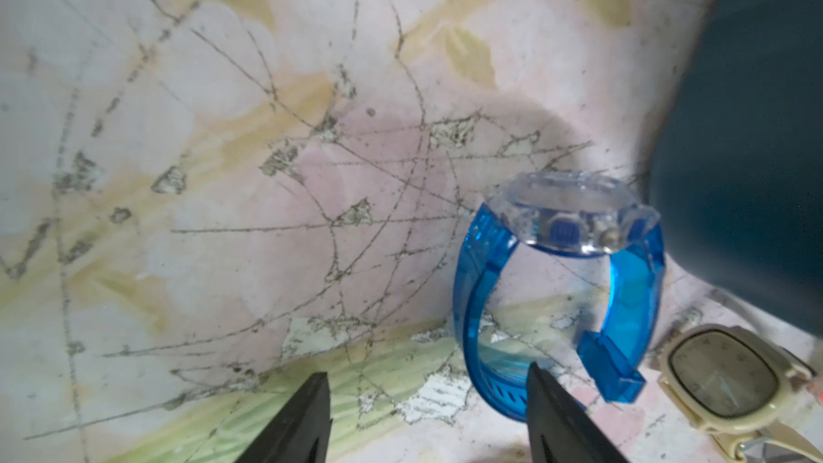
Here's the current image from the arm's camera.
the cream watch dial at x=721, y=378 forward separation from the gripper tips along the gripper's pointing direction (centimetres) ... 1.8
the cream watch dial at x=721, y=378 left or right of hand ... right
